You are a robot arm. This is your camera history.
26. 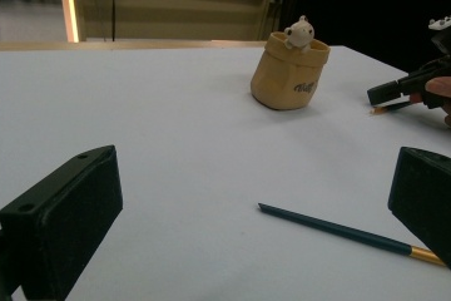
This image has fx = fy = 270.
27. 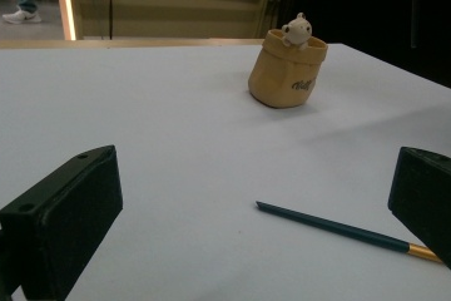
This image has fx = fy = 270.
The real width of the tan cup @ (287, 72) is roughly 7.1 cm.
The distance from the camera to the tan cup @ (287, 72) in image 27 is 30.7 cm.
